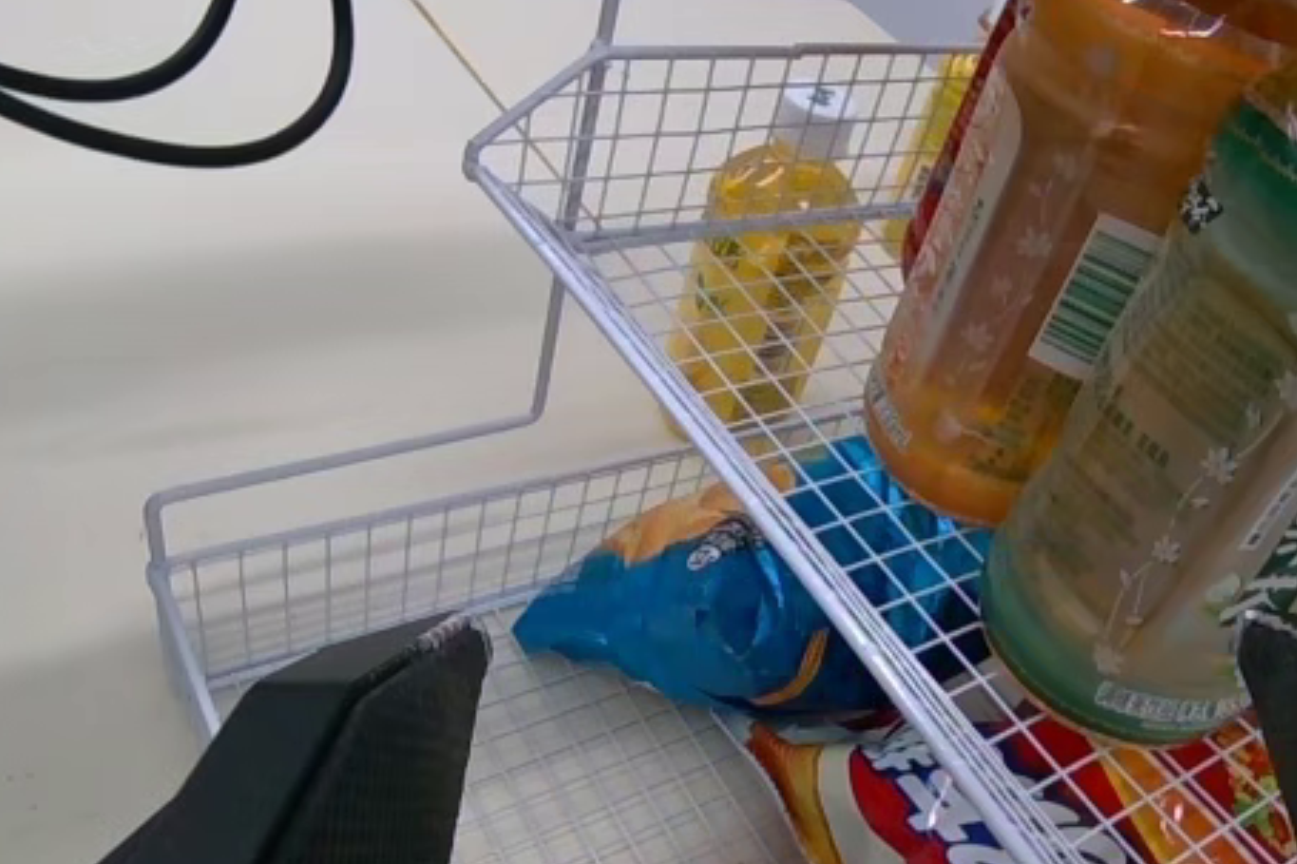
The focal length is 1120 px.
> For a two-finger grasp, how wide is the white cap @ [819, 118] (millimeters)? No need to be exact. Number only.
28
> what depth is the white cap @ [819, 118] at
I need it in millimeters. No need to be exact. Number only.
379
